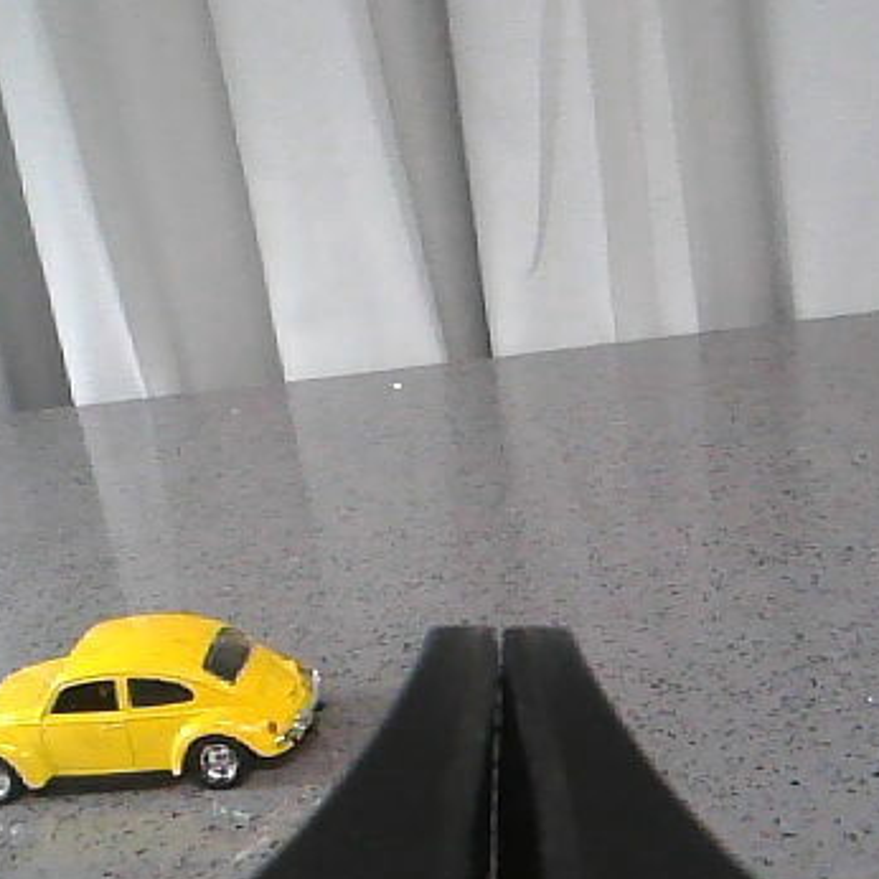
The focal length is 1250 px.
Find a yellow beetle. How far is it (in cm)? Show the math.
Location: (158, 692)
Endpoints: (123, 618), (135, 770)
Size in the image = sqrt((135 - 123)^2 + (770 - 618)^2) = 152 px
True size: about 4.6 cm
Distance = focal length * true size / size in the image = 1250 * 4.6 / 152 = 37.8 cm
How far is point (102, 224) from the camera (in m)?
0.745
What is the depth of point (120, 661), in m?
0.369
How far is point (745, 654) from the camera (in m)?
0.390
